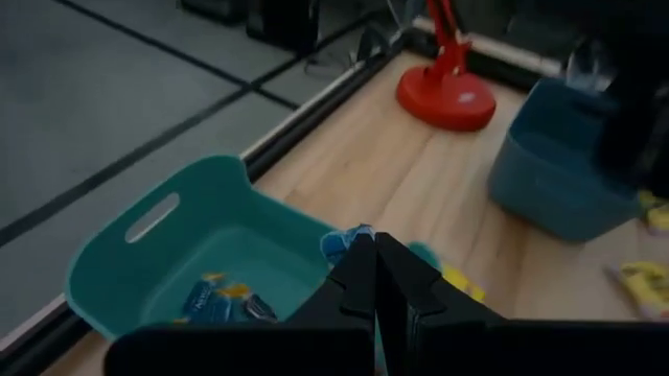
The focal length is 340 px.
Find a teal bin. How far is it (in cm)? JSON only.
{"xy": [158, 251], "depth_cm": 25.2}
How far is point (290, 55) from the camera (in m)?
2.286
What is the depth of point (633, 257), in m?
0.354
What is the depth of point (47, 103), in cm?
164.2
